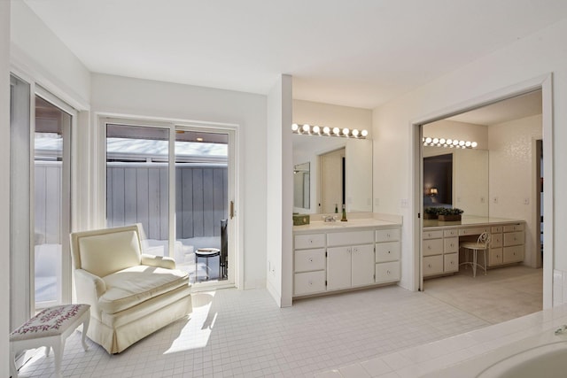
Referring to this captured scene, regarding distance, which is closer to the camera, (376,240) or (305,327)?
(305,327)

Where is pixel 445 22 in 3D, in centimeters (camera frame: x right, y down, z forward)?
(121, -125, 190)

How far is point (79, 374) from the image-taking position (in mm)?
1720

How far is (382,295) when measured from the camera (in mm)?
3051

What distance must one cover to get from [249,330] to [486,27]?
10.3 ft

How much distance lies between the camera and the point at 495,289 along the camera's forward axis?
3.16 metres

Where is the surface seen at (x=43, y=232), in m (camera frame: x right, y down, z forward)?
(-2.03, 0.37, 2.14)

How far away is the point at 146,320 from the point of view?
2098mm

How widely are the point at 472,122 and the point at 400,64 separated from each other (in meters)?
2.94

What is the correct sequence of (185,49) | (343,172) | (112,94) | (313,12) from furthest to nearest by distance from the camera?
(343,172)
(112,94)
(185,49)
(313,12)

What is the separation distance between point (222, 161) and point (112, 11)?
1.82 meters

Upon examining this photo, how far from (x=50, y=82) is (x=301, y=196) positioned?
2.78m

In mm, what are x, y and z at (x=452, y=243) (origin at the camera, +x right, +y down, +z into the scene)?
(2432, 779, 3654)

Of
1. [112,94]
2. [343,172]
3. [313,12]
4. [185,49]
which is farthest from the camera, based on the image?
[343,172]

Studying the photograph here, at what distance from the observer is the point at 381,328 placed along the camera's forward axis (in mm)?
2266

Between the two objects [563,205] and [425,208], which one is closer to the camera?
[563,205]

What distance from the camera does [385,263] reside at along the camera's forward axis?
3.25 meters

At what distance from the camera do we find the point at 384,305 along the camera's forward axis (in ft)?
9.01

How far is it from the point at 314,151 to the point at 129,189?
2361mm

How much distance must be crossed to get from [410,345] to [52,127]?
357 cm

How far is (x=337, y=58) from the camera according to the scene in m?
2.44

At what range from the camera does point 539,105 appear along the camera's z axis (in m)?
3.59
